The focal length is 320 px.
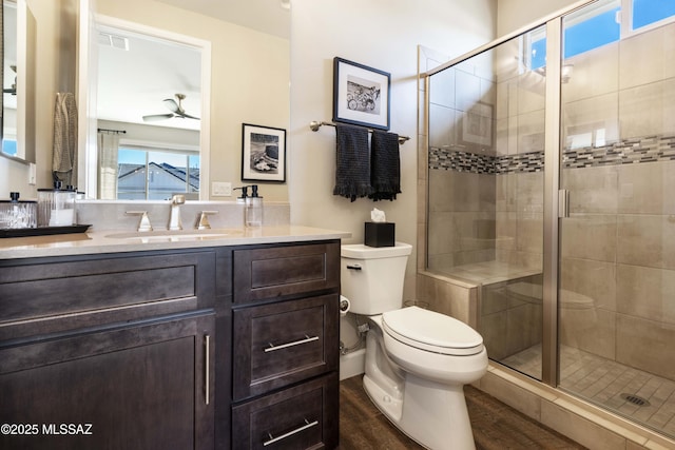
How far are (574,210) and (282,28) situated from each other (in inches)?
71.2

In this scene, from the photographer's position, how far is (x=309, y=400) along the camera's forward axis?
118 centimetres

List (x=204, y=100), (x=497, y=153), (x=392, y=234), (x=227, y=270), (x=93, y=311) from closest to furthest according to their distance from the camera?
(x=93, y=311) → (x=227, y=270) → (x=204, y=100) → (x=392, y=234) → (x=497, y=153)

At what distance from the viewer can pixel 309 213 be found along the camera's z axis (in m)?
1.77

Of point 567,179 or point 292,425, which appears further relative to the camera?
point 567,179

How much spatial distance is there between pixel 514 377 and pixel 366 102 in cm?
173

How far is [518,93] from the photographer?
6.96 ft

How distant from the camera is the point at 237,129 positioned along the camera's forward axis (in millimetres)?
1566

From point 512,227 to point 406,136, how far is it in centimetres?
89

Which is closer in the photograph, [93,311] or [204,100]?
[93,311]

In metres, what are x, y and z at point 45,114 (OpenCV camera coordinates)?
(-1.10, -0.42, 1.21)

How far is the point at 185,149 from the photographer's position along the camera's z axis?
1.46 m

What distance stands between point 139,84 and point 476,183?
6.76 feet

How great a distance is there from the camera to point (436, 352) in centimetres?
124

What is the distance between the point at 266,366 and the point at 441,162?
1.75 m

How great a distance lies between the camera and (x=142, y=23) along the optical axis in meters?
1.36

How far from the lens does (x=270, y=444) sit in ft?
3.59

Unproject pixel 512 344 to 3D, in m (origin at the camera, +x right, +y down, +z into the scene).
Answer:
(1.03, 0.71, 1.90)

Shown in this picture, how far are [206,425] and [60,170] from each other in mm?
1115

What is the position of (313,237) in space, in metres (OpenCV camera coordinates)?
(-0.09, 0.05, 1.17)

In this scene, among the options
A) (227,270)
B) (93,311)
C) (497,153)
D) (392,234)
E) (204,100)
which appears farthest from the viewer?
(497,153)

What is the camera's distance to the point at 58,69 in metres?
1.25

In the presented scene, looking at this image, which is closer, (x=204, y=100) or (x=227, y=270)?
(x=227, y=270)
